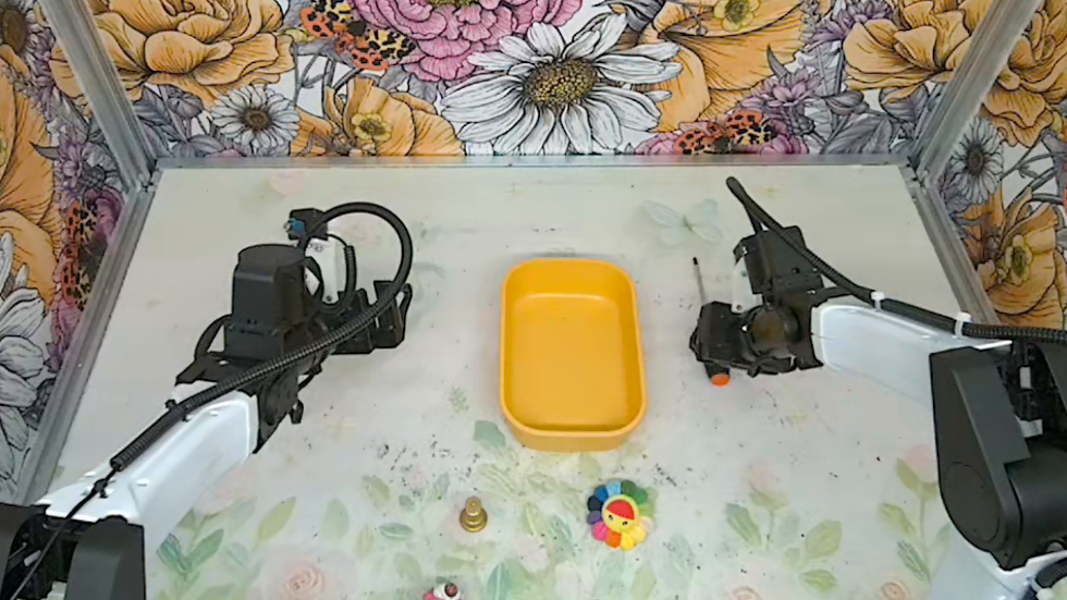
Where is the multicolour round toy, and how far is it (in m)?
(620, 515), 0.885 m
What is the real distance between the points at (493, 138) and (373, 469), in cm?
54.1
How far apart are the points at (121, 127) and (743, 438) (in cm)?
94.8
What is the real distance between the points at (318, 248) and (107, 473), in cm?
33.9
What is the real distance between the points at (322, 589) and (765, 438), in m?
0.520
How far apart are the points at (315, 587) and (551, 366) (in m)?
0.361
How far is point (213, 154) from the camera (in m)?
1.274
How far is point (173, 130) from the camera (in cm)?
123.8
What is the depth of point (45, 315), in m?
1.028
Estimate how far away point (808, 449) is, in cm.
95.3
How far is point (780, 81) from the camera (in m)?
1.177
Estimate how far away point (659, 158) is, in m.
1.292
